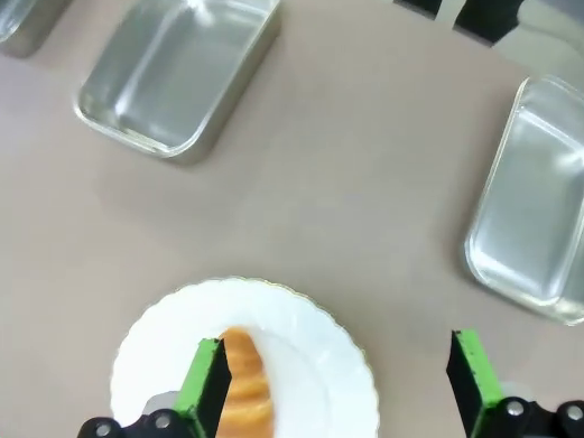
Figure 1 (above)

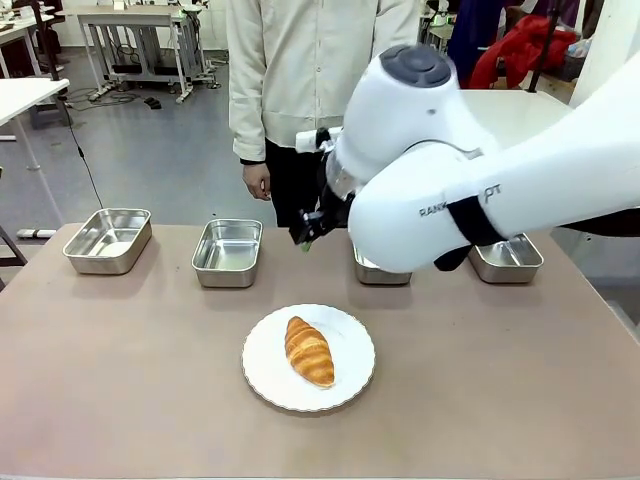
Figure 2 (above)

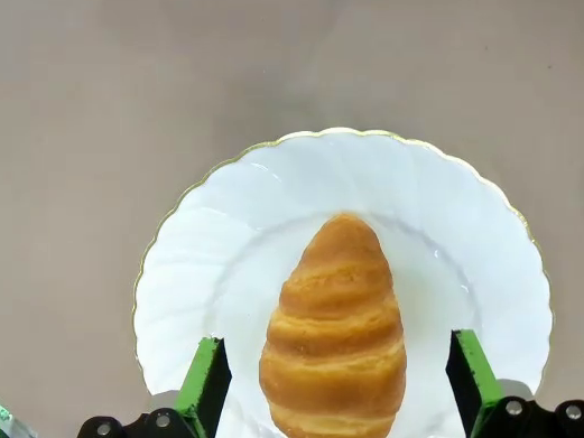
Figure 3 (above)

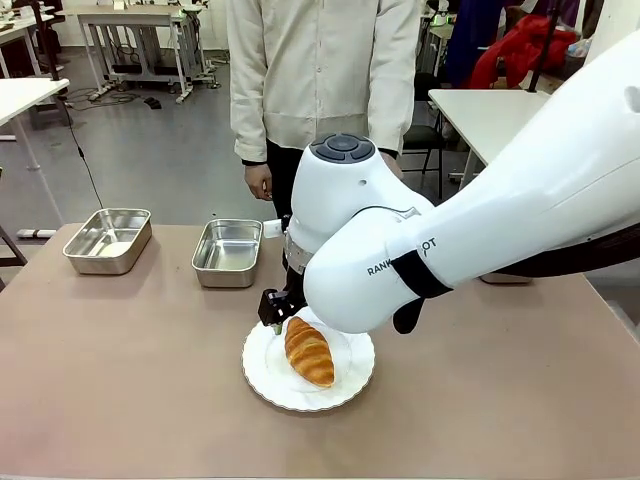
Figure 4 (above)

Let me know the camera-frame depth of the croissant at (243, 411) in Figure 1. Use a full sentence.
The picture puts the croissant at (243, 411) in Figure 1 at a depth of 0.268 m.
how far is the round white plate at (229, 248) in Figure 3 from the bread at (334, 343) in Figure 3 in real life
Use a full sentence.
A straight line from the bread at (334, 343) in Figure 3 to the round white plate at (229, 248) in Figure 3 would be 0.070 m long.
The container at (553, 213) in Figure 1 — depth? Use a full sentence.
Looking through the camera, the container at (553, 213) in Figure 1 is about 0.310 m away.
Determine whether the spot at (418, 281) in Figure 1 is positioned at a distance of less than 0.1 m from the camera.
No
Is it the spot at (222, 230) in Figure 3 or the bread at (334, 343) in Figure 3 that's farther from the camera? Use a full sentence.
Ranking the spot at (222, 230) in Figure 3 and the bread at (334, 343) in Figure 3 by depth, the farther comes out as the spot at (222, 230) in Figure 3.
